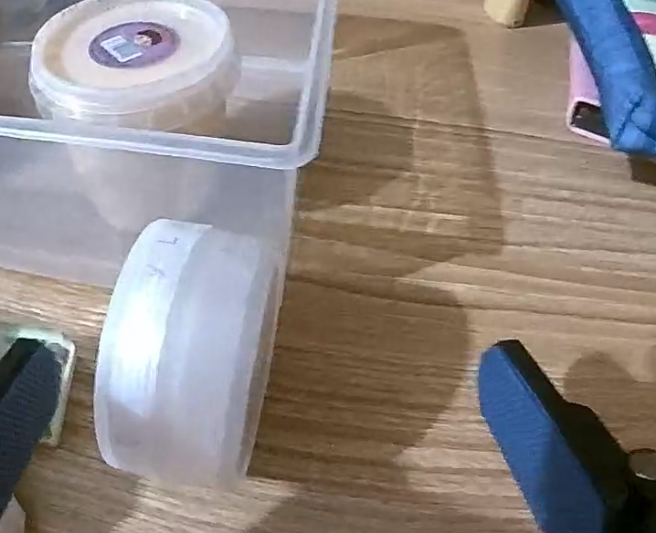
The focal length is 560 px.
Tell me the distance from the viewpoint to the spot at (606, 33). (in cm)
20.7 centimeters
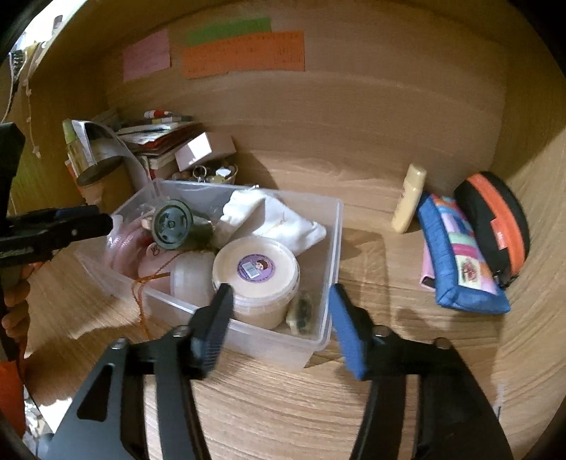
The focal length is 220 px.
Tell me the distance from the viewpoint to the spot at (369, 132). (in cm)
26.6 centimeters
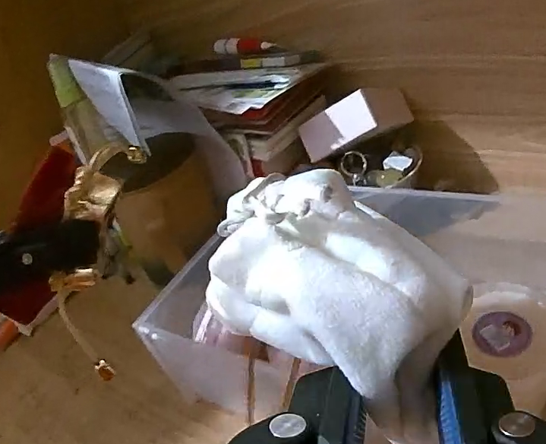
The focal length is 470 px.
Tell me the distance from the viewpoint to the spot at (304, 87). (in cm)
39.2 centimeters
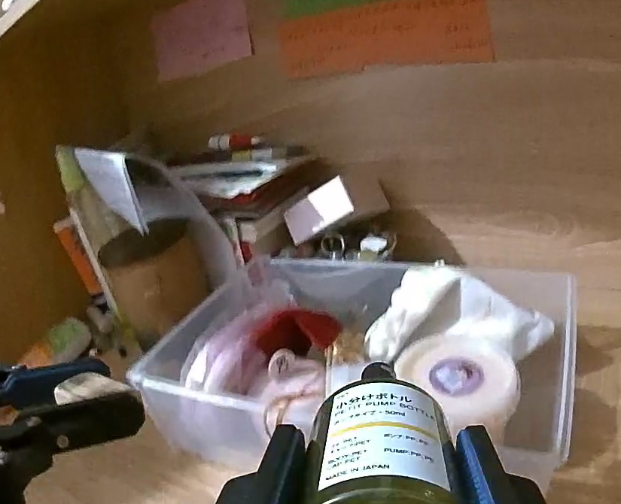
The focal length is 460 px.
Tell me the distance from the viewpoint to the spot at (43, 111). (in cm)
47.2 centimeters
